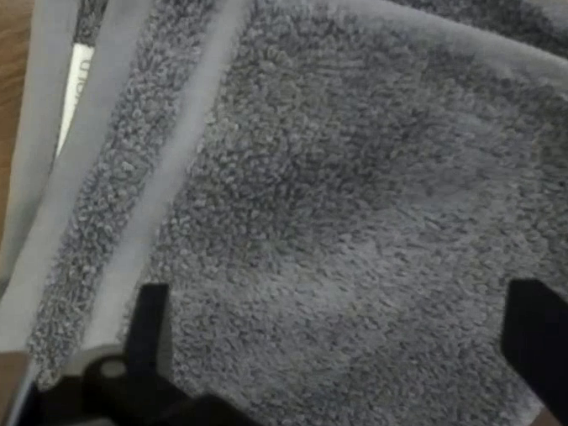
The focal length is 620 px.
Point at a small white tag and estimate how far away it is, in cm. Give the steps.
Position in the image: (81, 51)
Edge pixels: (57, 153), (84, 45)
Size in the image = √((84 - 57)² + (153 - 45)²) = 111 px
Physical size ≈ 3.5 cm
Distance from the camera = focal length · physical size / size in the image = 620 · 3.5 / 111 = 19.5 cm
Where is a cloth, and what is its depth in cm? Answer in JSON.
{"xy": [349, 160], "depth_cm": 19.2}
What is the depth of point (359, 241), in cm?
20.1
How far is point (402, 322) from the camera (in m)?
0.21
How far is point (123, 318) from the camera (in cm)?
20.8
